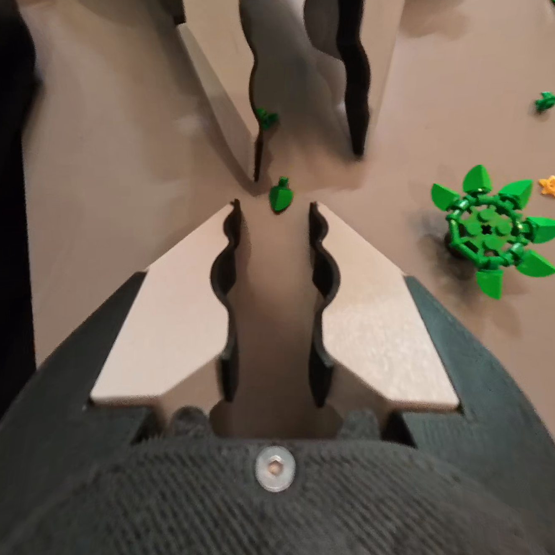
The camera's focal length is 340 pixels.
Would you say point (193, 391) sits under 10 centimetres away from the camera?
Yep.
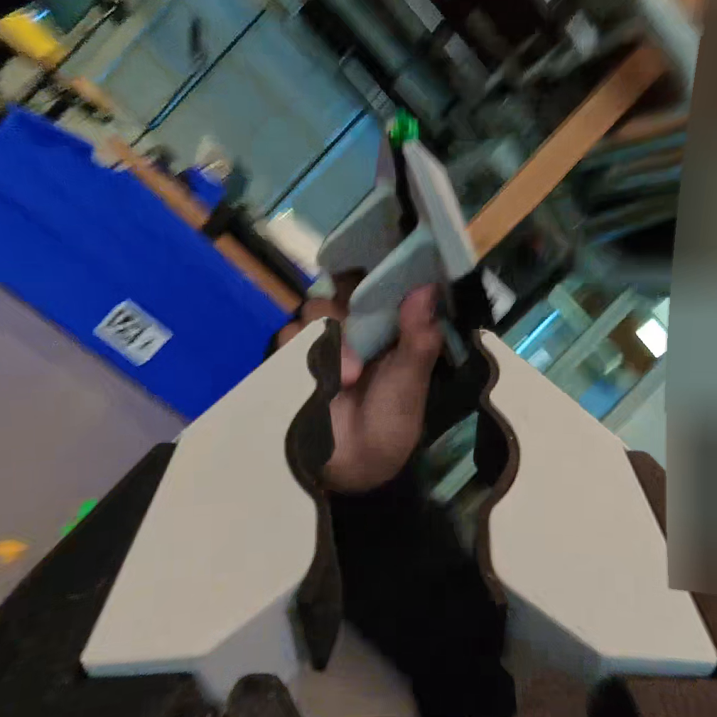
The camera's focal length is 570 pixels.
Would you say point (136, 161) sits under 80 centimetres away from the camera?
Nope.
